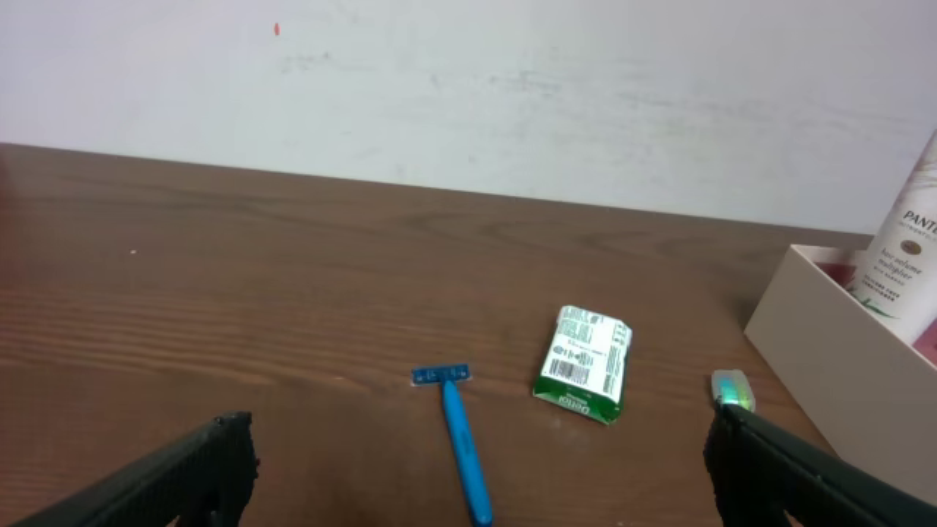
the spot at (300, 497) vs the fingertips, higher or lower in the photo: Lower.
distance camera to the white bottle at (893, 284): 30 cm.
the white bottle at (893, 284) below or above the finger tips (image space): Above.
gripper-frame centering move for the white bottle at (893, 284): Right 27 cm / down 7 cm.
